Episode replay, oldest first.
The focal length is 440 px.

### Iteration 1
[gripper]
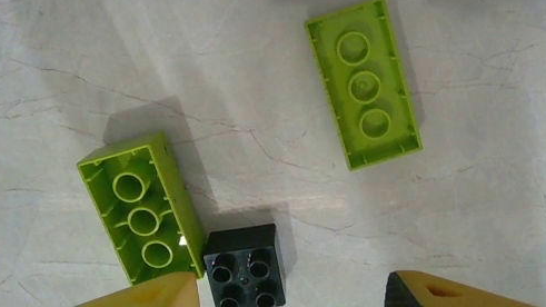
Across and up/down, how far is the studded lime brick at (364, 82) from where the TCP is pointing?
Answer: 3.0cm to the right; 1.2cm up
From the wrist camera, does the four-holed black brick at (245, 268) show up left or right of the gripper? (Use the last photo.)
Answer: left

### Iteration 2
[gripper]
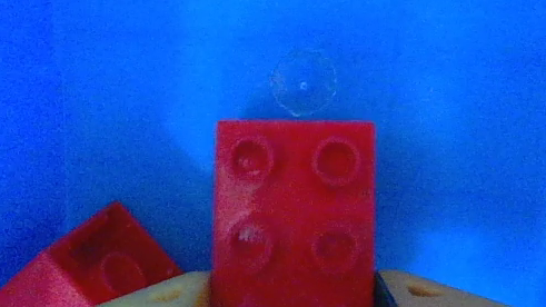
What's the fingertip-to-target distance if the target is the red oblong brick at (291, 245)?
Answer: about 1.5cm

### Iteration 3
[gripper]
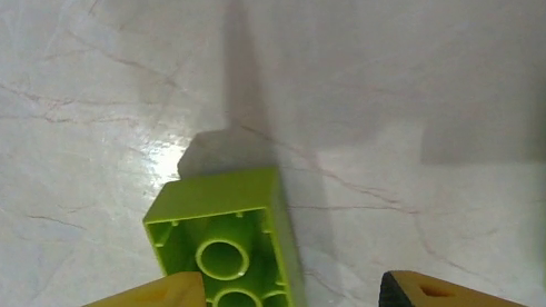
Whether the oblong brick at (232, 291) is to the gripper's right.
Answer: nope
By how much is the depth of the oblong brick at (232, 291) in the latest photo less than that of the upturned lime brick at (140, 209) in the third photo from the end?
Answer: 5.8cm

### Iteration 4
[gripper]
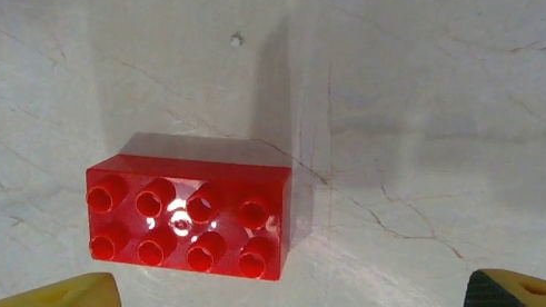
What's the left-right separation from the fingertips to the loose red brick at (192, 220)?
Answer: 2.9cm to the left
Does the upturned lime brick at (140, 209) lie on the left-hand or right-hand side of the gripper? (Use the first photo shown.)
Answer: left
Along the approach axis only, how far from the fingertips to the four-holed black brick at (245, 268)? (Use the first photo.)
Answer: about 7.6cm
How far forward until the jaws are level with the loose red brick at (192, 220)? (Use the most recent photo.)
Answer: about 3.7cm
